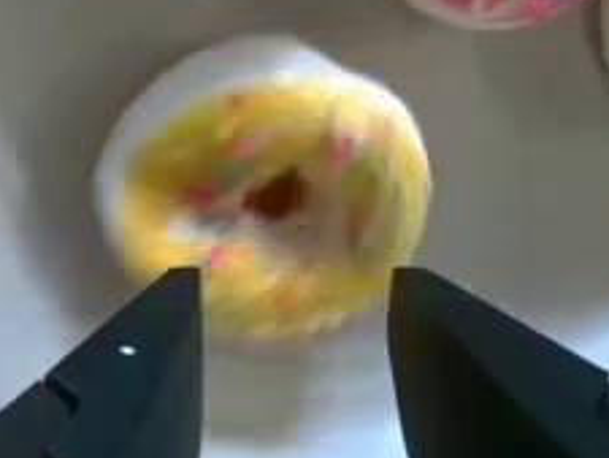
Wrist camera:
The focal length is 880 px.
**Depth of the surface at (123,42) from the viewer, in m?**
about 0.124 metres

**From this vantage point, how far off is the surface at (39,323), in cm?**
about 11.6 centimetres

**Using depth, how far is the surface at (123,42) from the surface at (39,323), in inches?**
about 1.6 inches

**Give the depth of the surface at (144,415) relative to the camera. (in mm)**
about 68 millimetres

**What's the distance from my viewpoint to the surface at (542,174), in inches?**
about 6.7 inches

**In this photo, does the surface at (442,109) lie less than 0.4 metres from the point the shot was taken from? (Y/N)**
Y

